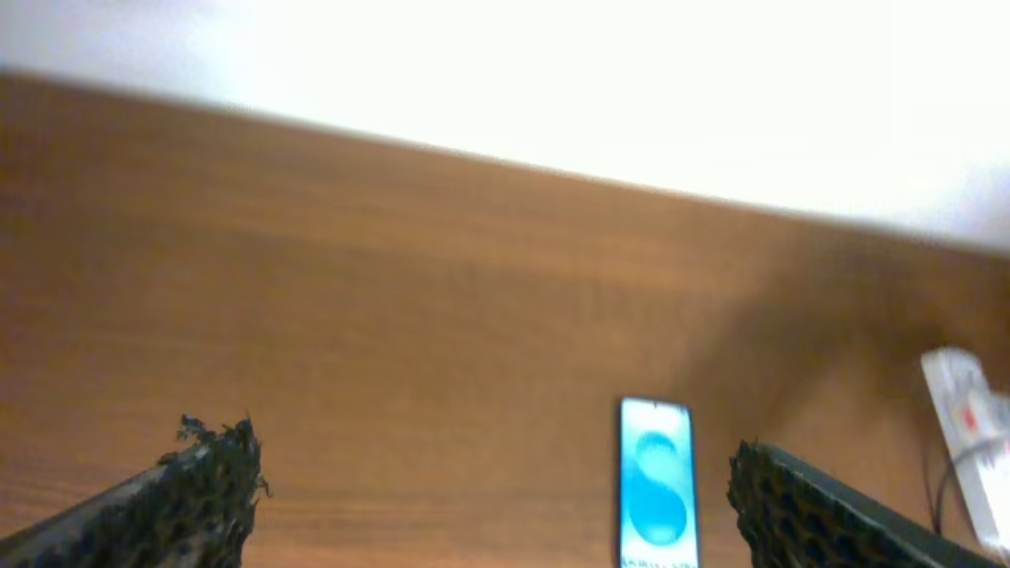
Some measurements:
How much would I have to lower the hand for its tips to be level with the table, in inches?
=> 14.7
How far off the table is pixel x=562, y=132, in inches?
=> 1.6
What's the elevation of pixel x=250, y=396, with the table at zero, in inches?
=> 0.0
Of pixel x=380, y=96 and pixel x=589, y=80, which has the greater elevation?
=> pixel x=589, y=80
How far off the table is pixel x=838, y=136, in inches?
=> 4.8
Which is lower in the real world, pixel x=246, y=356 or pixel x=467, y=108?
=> pixel x=246, y=356
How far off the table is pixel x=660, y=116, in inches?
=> 3.7
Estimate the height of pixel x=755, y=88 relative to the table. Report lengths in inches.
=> 6.2
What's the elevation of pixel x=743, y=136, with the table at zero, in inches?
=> 3.6
